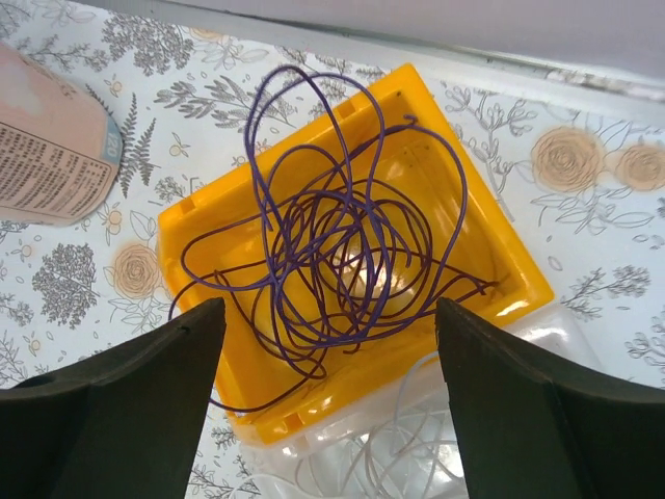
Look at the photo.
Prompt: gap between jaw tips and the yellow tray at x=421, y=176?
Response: 13.1 cm

